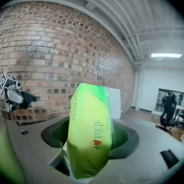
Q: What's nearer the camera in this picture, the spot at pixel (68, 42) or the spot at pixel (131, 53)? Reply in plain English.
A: Checking the spot at pixel (68, 42) against the spot at pixel (131, 53), the one with less depth is the spot at pixel (68, 42).
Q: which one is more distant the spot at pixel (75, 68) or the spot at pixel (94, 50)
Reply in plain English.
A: For the spot at pixel (75, 68) versus the spot at pixel (94, 50), the deeper object is the spot at pixel (94, 50).
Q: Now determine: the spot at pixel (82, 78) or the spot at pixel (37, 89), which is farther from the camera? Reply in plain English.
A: Out of the spot at pixel (82, 78) and the spot at pixel (37, 89), the one further from the camera is the spot at pixel (82, 78).
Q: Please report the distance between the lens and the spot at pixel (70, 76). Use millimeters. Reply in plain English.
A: The spot at pixel (70, 76) has a depth from the camera of 513 mm.
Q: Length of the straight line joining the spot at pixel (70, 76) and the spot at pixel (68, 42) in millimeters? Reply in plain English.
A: The segment joining the spot at pixel (70, 76) and the spot at pixel (68, 42) has a length of 373 mm.
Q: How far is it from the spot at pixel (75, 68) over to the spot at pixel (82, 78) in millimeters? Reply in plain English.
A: The 3D distance between the spot at pixel (75, 68) and the spot at pixel (82, 78) comes to 146 mm.
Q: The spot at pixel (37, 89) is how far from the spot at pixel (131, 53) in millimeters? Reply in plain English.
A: A straight line from the spot at pixel (131, 53) to the spot at pixel (37, 89) would be 3380 mm long.
